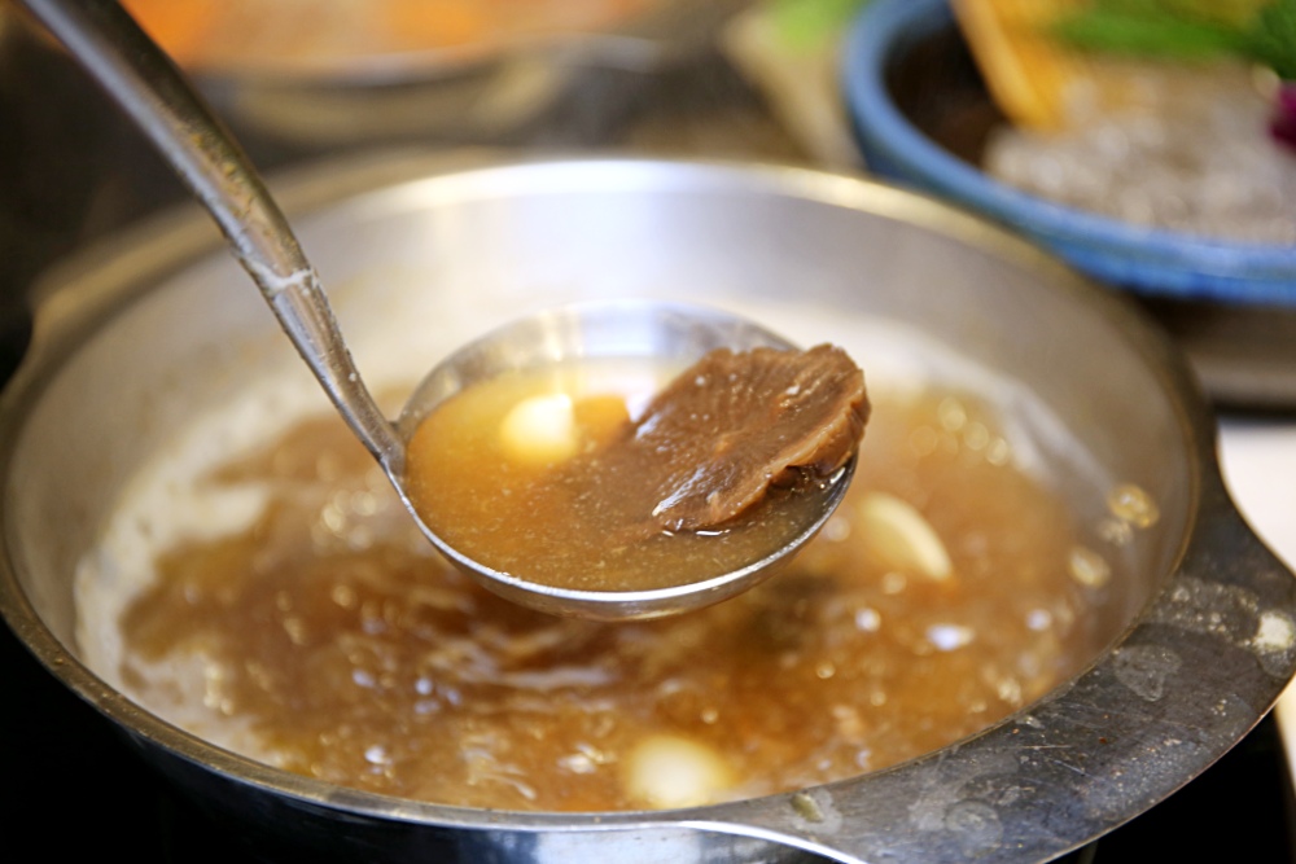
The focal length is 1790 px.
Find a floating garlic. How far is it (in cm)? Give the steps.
Pixel: (674, 772)
Edge pixels: (626, 771), (731, 777)
Size in pixels = sqrt((731 - 626)^2 + (777 - 771)^2) = 105 px
Physical size: about 2.0 cm
Distance = focal length * physical size / size in pixels = 1790 * 2.0 / 105 = 34.1 cm
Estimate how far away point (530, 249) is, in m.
0.463
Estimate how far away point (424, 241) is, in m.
0.456
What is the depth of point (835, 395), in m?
0.333
